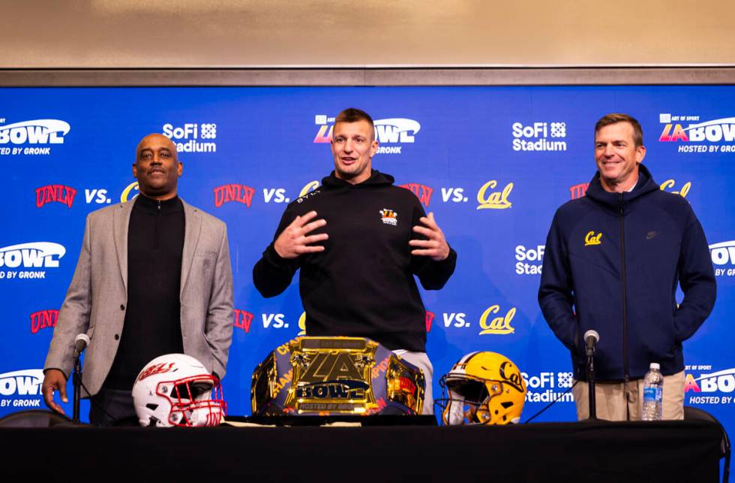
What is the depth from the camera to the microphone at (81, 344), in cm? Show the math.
Opposite edges: (82, 333), (78, 358)
True span across the line of sight ≈ 8.7 cm
Span in pixels = sqrt((82 - 78)^2 + (358 - 333)^2) = 25 px
Focal length ≈ 860 px
Distance from the camera = focal length * true span / span in pixels = 860 * 8.7 / 25 = 299.3 cm
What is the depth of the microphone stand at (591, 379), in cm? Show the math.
Opposite edges: (590, 347), (592, 420)
True span across the line of sight ≈ 23.7 cm
Span in pixels = sqrt((592 - 590)^2 + (420 - 347)^2) = 73 px
Distance from the camera = focal length * true span / span in pixels = 860 * 23.7 / 73 = 279.2 cm
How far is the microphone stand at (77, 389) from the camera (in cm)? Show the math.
Opposite edges: (78, 357), (77, 422)
True span across the line of sight ≈ 23.2 cm
Span in pixels = sqrt((78 - 77)^2 + (422 - 357)^2) = 65 px
Distance from the camera = focal length * true span / span in pixels = 860 * 23.2 / 65 = 307.0 cm
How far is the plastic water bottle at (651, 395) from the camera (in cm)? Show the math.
Opposite edges: (653, 362), (651, 420)
True span across the line of sight ≈ 22.1 cm
Span in pixels = sqrt((653 - 651)^2 + (420 - 362)^2) = 58 px
Distance from the camera = focal length * true span / span in pixels = 860 * 22.1 / 58 = 327.7 cm
